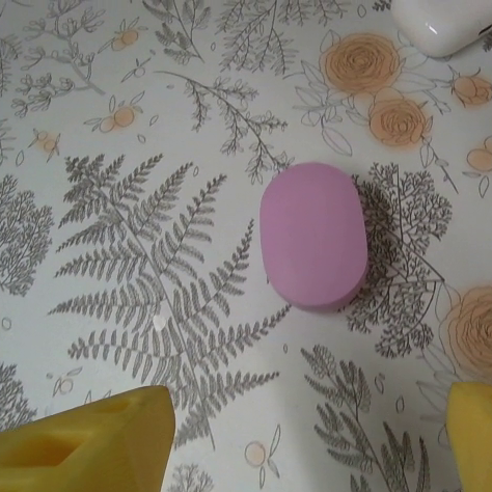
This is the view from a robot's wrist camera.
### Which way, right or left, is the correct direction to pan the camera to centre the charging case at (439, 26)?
right

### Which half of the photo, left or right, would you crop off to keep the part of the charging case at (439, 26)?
left

